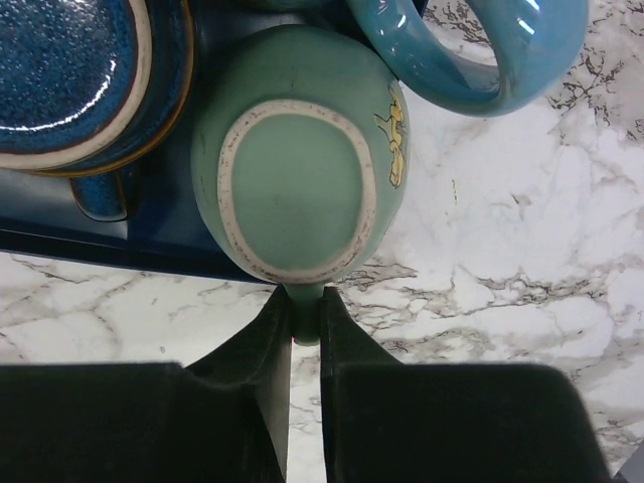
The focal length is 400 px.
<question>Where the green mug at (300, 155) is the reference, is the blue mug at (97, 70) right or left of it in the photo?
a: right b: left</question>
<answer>b</answer>
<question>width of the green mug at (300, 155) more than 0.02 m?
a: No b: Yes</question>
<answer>b</answer>
